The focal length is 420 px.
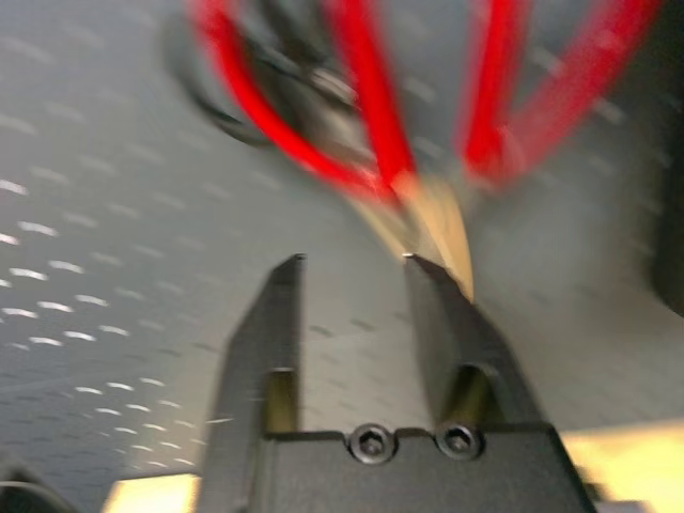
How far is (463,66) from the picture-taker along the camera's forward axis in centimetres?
16.4

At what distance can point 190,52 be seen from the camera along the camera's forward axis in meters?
0.163

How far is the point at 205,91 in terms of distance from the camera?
0.559 feet

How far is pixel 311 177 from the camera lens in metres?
0.191

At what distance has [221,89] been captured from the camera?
17.0 cm
